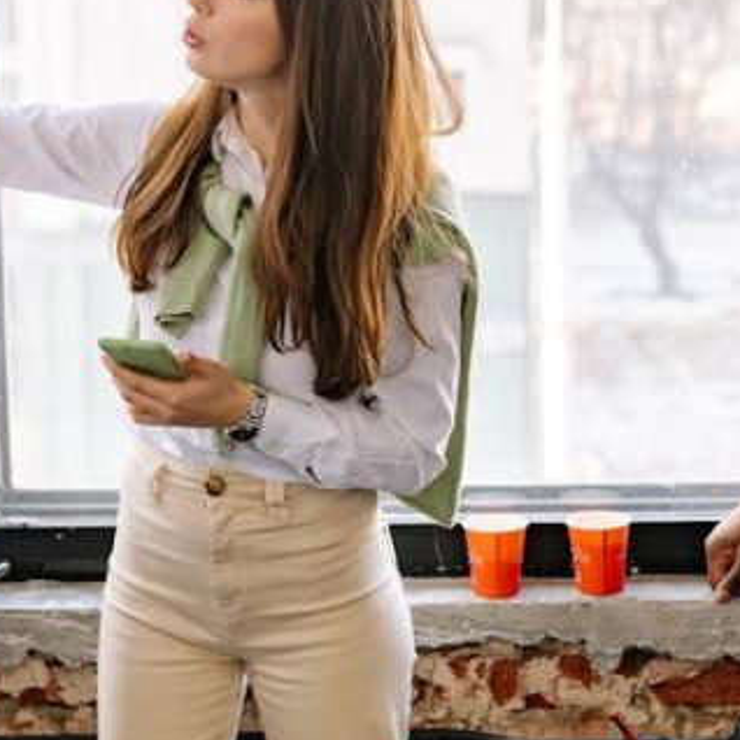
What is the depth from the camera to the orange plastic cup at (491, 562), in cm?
228.1
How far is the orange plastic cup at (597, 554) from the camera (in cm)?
226.8
